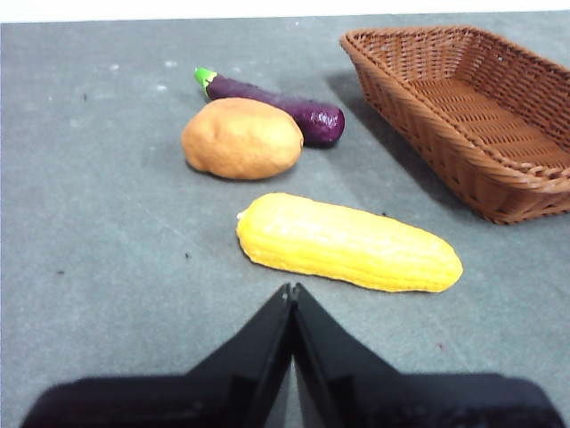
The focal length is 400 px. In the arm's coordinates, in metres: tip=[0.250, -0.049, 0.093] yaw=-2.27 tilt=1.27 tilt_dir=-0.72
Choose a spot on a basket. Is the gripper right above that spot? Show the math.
Basket: pixel (477, 102)
Spot straight below the gripper: (280, 422)
Offset right in the picture ≈ 0.211 m
Offset up in the picture ≈ 0.342 m
Picture right, in the arm's axes = (cos(yaw), sin(yaw)) = (cos(-2.27), sin(-2.27)) = (-0.644, -0.765)
Picture up, in the arm's axes = (-sin(yaw), cos(yaw)) = (0.765, -0.644)
Move = offset right * picture right + offset up * picture up = 0.211 * (-0.644, -0.765) + 0.342 * (0.765, -0.644) = (0.126, -0.382) m
Goal = tip + move = (0.250, -0.049) + (0.126, -0.382) = (0.376, -0.431) m
Length of the move = sqrt(0.126^2 + (-0.382)^2) = 0.402 m
Lined up (within 0.02 m)? 0.402 >= 0.02, so no
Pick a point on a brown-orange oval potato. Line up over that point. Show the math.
Brown-orange oval potato: pixel (242, 138)
Spot straight below the gripper: (280, 422)
Offset right in the picture ≈ -0.033 m
Offset up in the picture ≈ 0.172 m
Picture right, in the arm's axes = (cos(yaw), sin(yaw)) = (cos(-2.27), sin(-2.27)) = (-0.644, -0.765)
Picture up, in the arm's axes = (-sin(yaw), cos(yaw)) = (0.765, -0.644)
Move = offset right * picture right + offset up * picture up = -0.033 * (-0.644, -0.765) + 0.172 * (0.765, -0.644) = (0.153, -0.086) m
Goal = tip + move = (0.250, -0.049) + (0.153, -0.086) = (0.403, -0.135) m
Length of the move = sqrt(0.153^2 + (-0.086)^2) = 0.176 m
Lined up to begin with (within 0.02 m)? 0.176 >= 0.02, so no
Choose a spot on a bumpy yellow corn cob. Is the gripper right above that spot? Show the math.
Bumpy yellow corn cob: pixel (288, 232)
Spot straight below the gripper: (280, 422)
Offset right in the picture ≈ 0.001 m
Offset up in the picture ≈ 0.087 m
Picture right, in the arm's axes = (cos(yaw), sin(yaw)) = (cos(-2.27), sin(-2.27)) = (-0.644, -0.765)
Picture up, in the arm's axes = (-sin(yaw), cos(yaw)) = (0.765, -0.644)
Move = offset right * picture right + offset up * picture up = 0.001 * (-0.644, -0.765) + 0.087 * (0.765, -0.644) = (0.066, -0.057) m
Goal = tip + move = (0.250, -0.049) + (0.066, -0.057) = (0.316, -0.106) m
Length of the move = sqrt(0.066^2 + (-0.057)^2) = 0.087 m
Lined up (within 0.02 m)? 0.087 >= 0.02, so no
